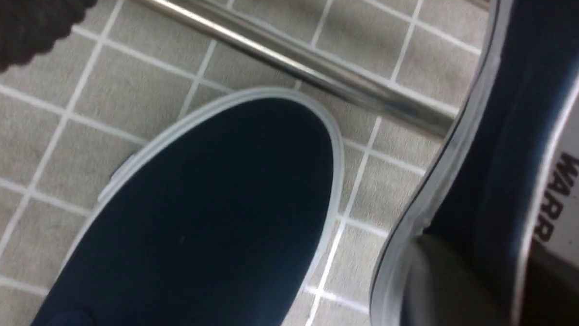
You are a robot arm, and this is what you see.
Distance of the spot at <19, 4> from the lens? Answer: 12.0 centimeters.
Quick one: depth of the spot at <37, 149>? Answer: 20.3 centimeters.
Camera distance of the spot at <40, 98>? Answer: 20.6 centimeters.
